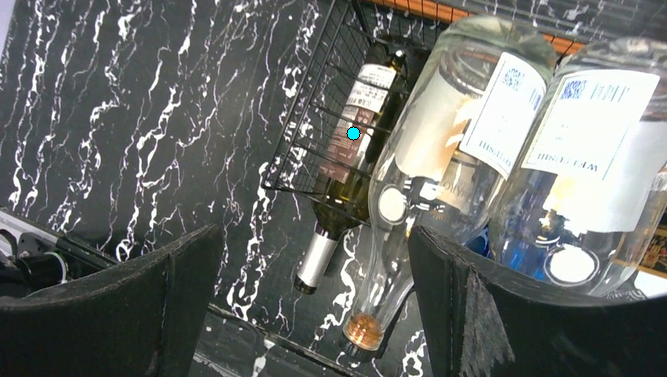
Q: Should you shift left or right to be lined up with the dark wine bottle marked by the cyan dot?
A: Right.
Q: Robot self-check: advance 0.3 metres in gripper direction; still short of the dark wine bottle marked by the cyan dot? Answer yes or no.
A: No.
